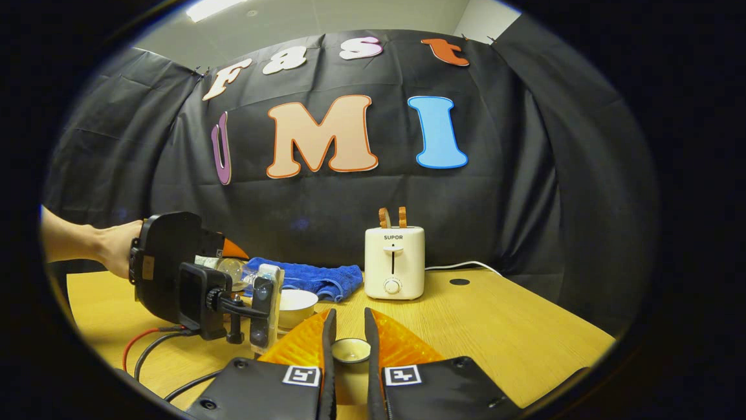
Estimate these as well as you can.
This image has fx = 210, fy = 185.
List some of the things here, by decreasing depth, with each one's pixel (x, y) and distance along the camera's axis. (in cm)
orange letter: [344, 122]; 62.3 cm
blue letter: [440, 151]; 57.5 cm
blue towel: [335, 285]; 44.0 cm
white toaster: [394, 261]; 40.4 cm
white bowl: [296, 305]; 28.5 cm

